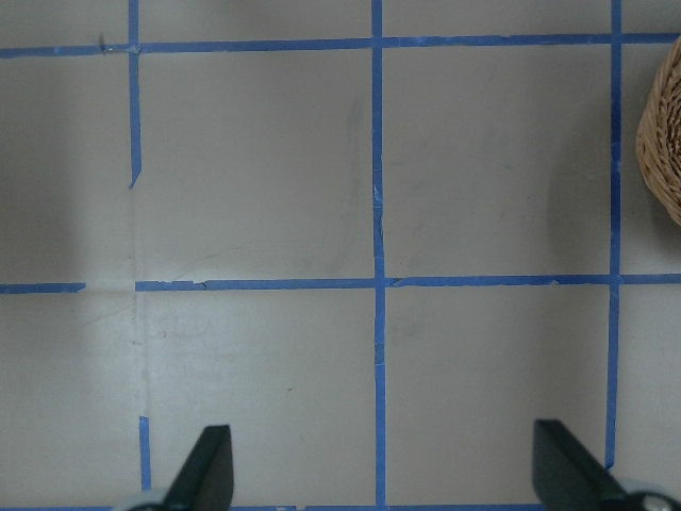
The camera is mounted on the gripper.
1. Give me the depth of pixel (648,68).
Roughly 48cm.
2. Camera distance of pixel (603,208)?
Roughly 49cm.
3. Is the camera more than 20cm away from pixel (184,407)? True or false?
True.
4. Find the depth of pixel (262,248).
Roughly 50cm.
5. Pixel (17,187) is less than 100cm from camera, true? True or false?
True.
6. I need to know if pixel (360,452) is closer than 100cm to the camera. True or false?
True.
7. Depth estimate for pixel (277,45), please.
Roughly 49cm.
